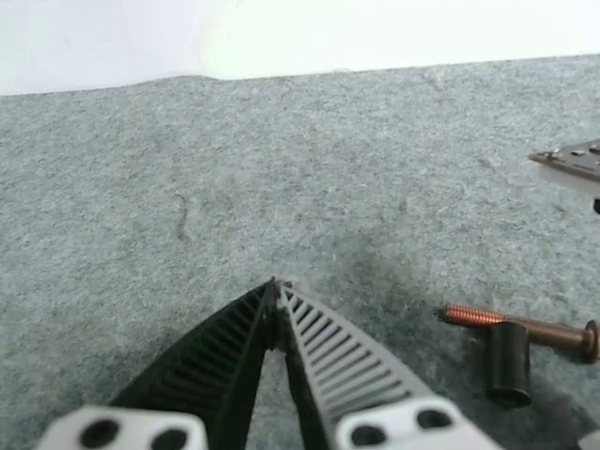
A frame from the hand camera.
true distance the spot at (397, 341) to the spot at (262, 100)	25.8 cm
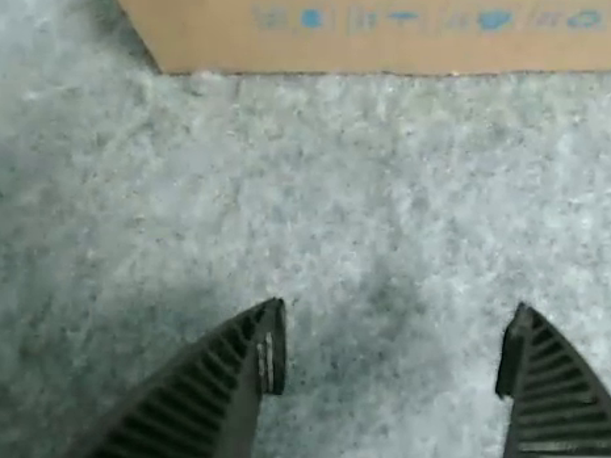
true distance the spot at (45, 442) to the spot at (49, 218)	5.7 cm
